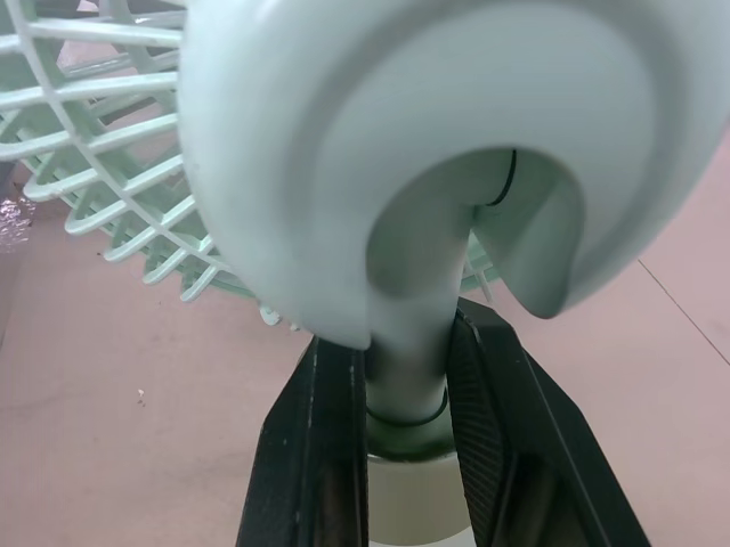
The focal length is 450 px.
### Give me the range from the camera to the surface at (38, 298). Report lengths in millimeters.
246

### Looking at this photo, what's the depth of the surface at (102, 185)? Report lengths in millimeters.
72

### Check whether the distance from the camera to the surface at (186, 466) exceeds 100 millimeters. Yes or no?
yes

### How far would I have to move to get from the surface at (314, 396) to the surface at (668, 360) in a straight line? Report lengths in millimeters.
216

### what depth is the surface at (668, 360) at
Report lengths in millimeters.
215

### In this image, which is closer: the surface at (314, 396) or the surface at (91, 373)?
surface at (314, 396)

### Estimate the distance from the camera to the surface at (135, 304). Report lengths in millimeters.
241

